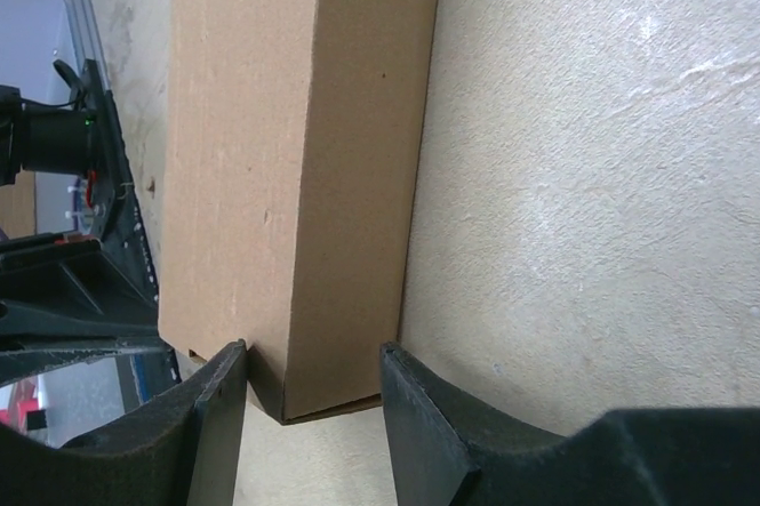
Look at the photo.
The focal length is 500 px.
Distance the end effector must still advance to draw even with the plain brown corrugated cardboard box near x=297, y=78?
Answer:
40 millimetres.
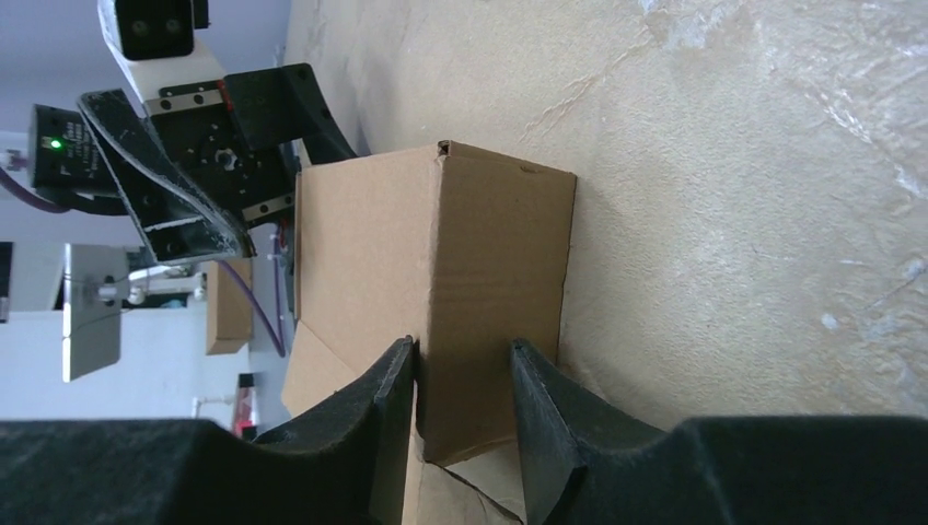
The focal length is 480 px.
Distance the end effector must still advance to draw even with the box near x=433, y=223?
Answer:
14 millimetres.
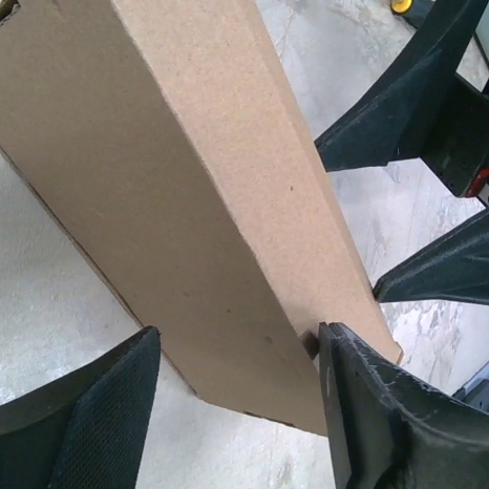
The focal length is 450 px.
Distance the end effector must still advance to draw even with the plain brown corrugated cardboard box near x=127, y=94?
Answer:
23 millimetres.
